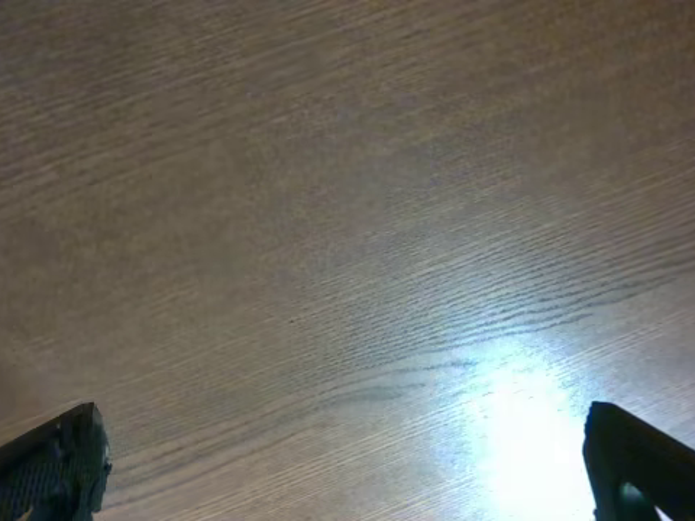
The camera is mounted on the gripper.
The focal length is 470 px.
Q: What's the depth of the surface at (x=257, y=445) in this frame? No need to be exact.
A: Around 11 in.
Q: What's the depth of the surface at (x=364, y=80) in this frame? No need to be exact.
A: Around 10 in.
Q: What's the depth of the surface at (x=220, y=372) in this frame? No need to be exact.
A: Around 10 in.
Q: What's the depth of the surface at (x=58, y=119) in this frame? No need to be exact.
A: Around 9 in.
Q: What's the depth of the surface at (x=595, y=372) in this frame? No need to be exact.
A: Around 12 in.
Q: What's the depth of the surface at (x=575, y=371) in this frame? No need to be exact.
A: Around 12 in.
